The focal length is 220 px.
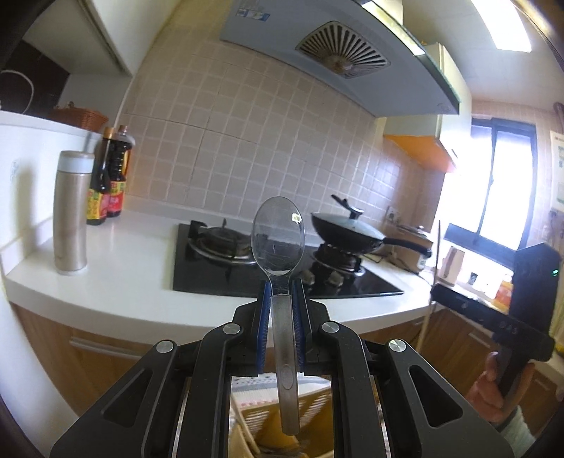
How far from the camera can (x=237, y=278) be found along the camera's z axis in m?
0.454

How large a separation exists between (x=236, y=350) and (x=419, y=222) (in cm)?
157.4

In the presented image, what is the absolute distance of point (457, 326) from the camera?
2.277 feet

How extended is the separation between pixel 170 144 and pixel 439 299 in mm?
850

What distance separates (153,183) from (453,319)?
55.28 inches

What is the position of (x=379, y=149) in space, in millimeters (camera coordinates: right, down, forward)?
(546, -474, 1057)

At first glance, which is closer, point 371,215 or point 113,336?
point 113,336

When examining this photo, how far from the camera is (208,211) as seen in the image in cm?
81.1

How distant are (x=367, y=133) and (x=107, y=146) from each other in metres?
1.133

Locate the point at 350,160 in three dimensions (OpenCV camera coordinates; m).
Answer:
(0.343, -0.367, 1.004)

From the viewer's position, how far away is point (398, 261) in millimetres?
1072

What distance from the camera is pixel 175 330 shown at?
0.862ft

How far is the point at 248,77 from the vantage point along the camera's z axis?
69.1 centimetres

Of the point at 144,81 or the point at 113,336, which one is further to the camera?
the point at 144,81

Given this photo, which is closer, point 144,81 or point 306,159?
point 144,81

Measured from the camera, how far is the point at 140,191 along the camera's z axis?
0.673 meters

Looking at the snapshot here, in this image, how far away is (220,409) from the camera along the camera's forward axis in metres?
0.043

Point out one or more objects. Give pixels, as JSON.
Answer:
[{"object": "steel spoon", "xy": [279, 240]}]
